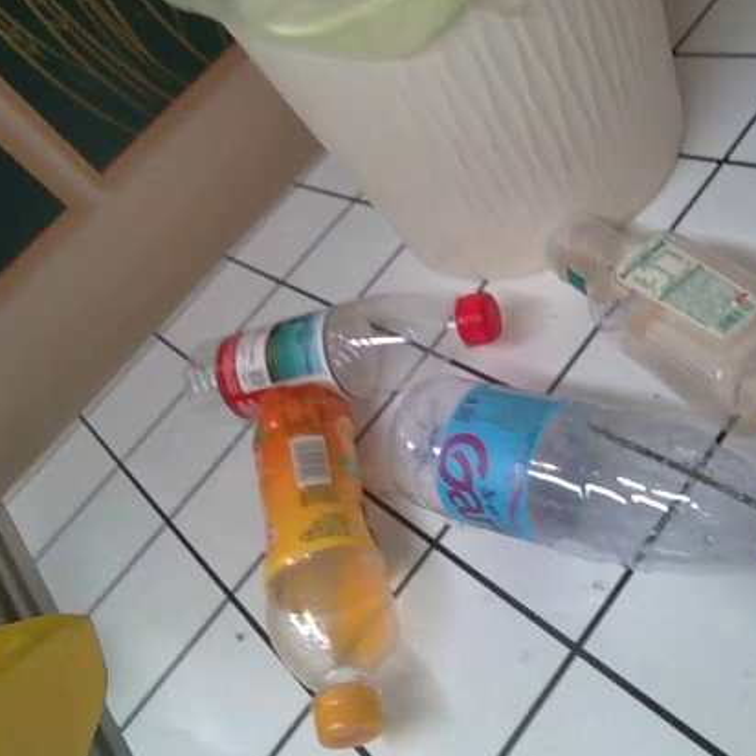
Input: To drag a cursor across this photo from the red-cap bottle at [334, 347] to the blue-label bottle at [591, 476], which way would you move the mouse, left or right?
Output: Right.
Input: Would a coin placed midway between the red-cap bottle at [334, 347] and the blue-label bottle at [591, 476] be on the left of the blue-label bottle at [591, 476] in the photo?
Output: Yes.
